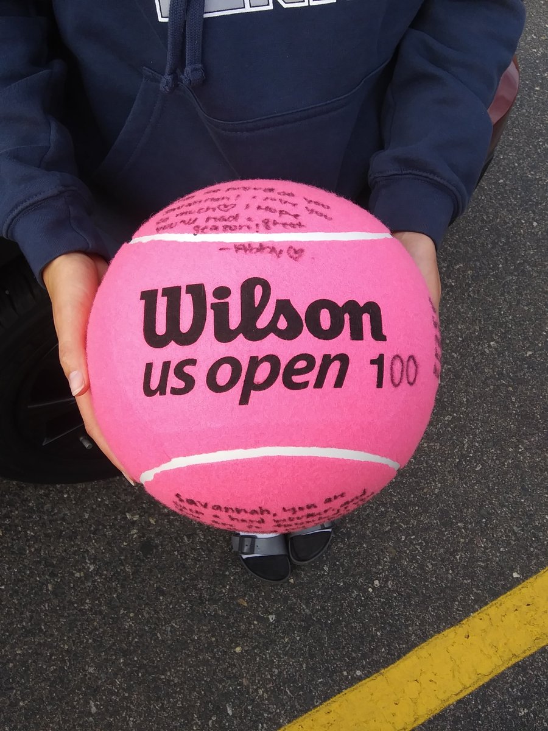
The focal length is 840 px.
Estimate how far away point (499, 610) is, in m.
1.19
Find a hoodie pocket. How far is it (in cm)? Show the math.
Location: (238, 148)
Edge pixels: (105, 159), (379, 131)
Apparent span = sqrt((379 - 105)**2 + (159 - 131)**2) = 275 px
Real span ~ 27.1 cm
Distance from the camera = focal length * real span / apparent span = 840 * 27.1 / 275 = 82.8 cm
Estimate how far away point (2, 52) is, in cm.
75.8
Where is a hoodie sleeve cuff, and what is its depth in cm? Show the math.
Location: (56, 231)
Edge pixels: (7, 237), (95, 227)
Apparent span = sqrt((95 - 7)**2 + (237 - 227)**2) = 89 px
Real span ~ 8.2 cm
Distance from the camera = focal length * real span / apparent span = 840 * 8.2 / 89 = 77.4 cm
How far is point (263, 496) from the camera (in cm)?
68.6
